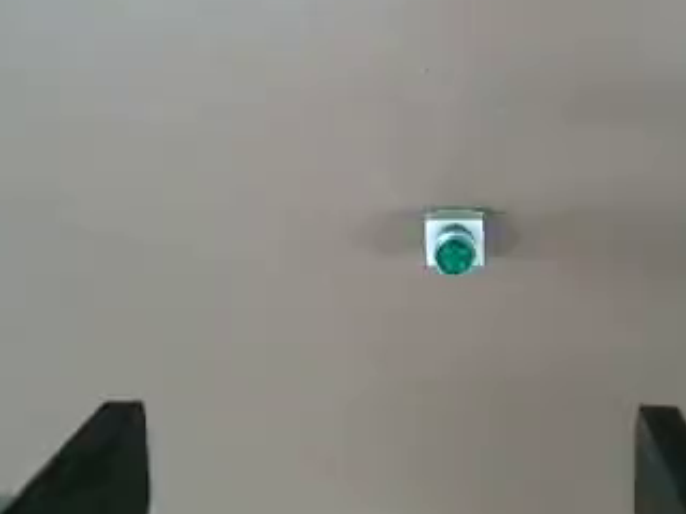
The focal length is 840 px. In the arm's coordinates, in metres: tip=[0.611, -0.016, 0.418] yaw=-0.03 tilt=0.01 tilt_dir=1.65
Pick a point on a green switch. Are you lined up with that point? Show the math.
Green switch: at (455, 245)
Where the gripper would land: (440, 151)
Gap right in the image ≈ 0.011 m
Gap up in the image ≈ -0.054 m
Image right, in the arm's axes = (cos(yaw), sin(yaw)) = (cos(-0.03), sin(-0.03)) = (1.000, -0.030)
Image up, in the arm's axes = (-sin(yaw), cos(yaw)) = (0.030, 1.000)
Move = gap right × image right + gap up × image up = 0.011 × (1.000, -0.030) + (-0.054) × (0.030, 1.000) = (0.009, -0.054) m
Goal = tip + move = (0.611, -0.016) + (0.009, -0.054) = (0.620, -0.070) m
Distance to move = √(0.009² + (-0.054)²) = 0.055 m
Lined up (within 0.02 m)? 0.055 ≥ 0.02, so no
